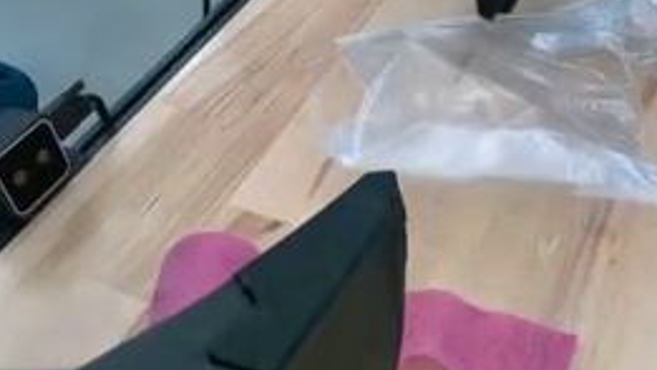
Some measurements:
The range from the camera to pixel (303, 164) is 511 mm.
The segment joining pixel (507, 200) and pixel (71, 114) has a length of 263 mm.
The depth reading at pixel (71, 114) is 515 mm.
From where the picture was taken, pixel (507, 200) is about 482 mm away.
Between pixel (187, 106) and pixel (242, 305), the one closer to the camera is pixel (242, 305).
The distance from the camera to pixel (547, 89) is 552 mm.
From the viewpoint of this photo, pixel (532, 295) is 435 mm away.
